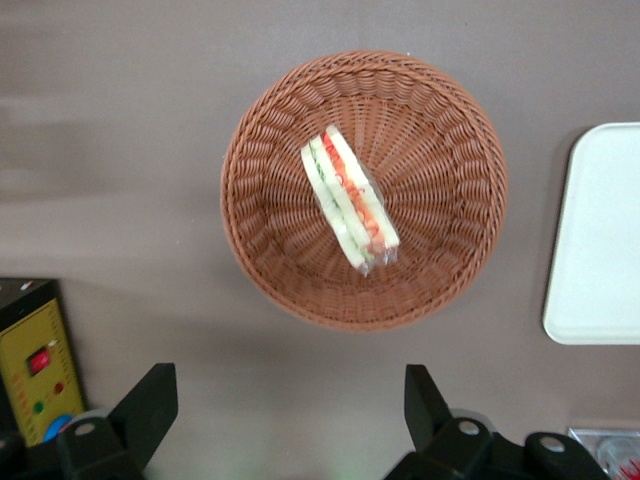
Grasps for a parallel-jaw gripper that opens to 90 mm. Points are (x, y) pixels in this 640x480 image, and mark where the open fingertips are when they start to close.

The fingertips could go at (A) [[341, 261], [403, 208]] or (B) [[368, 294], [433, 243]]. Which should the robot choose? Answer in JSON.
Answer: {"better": "A", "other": "misses"}

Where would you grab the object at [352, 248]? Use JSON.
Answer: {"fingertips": [[320, 220], [404, 229]]}

